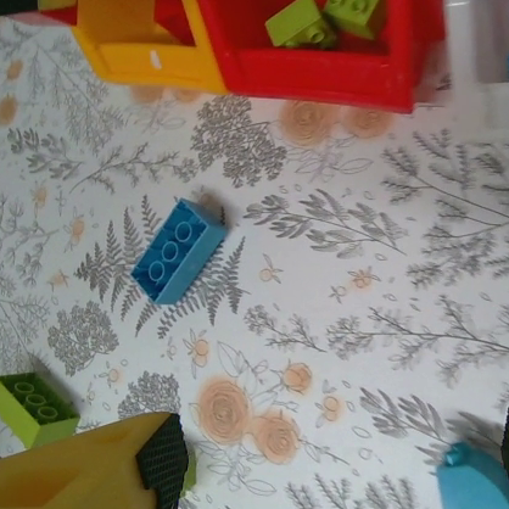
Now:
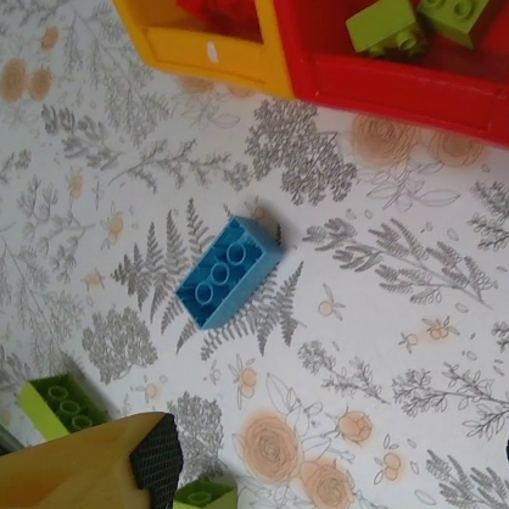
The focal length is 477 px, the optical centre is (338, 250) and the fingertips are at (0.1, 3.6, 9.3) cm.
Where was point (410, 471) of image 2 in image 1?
[347, 410]
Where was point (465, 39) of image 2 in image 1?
[365, 31]
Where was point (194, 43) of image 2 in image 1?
[139, 53]
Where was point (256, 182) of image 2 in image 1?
[201, 172]
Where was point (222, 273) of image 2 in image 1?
[171, 251]
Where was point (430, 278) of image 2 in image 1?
[352, 235]
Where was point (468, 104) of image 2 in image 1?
[362, 76]
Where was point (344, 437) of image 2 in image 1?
[288, 389]
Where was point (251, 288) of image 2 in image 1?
[199, 264]
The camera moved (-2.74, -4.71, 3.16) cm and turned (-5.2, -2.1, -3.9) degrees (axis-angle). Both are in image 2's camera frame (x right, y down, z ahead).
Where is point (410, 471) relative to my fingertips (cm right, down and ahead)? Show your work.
Match in image 1: (347, 410)
Lens distortion: small
Without the rotation = (347, 410) rotated by (5.2, 2.1, 3.9) degrees = (355, 364)
Shift in y = 364 - 471 = -107 px
Pixels from centre = 364 - 250 = 114 px
Depth = (focal length * move down - pixels from centre * move ahead) / shift = (477 * (-4.71) - 114 * 3.16) / (-107) = (-2246.67 - 360.24) / (-107) = -2606.91 / (-107) = 24.4 cm
Right of the camera = (x - centre x) * depth / focal length = (410 - 338) * 24.4 / 477 = 3.7 cm
Down from the camera = (y - centre y) * depth / focal length = (471 - 250) * 24.4 / 477 = 11.3 cm
From the fingertips = (right, down, depth) - fingertips = (3.7, 11.3, 24.4) - (0.1, 3.6, 9.3) = (3.6, 7.7, 15.1) cm
Between the fingers? no
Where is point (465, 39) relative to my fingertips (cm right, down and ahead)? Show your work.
Match in image 1: (365, 31)
Lens distortion: small
Without the rotation = (365, 31) rotated by (5.2, 2.1, 3.9) degrees = (401, -22)
Shift in x = 401 - 465 = -64 px
Pixels from centre = 401 - 338 = 63 px
Depth = (focal length * move right - pixels from centre * move ahead) / shift = (477 * (-2.74) - 63 * 3.16) / (-64) = (-1306.98 - 199.08) / (-64) = -1506.06 / (-64) = 23.5 cm
Right of the camera = (x - centre x) * depth / focal length = (465 - 338) * 23.5 / 477 = 6.3 cm
Down from the camera = (y - centre y) * depth / focal length = (39 - 250) * 23.5 / 477 = -10.4 cm
From the fingertips = (right, down, depth) - fingertips = (6.3, -10.4, 23.5) - (0.1, 3.6, 9.3) = (6.2, -14.0, 14.2) cm
Between the fingers? no
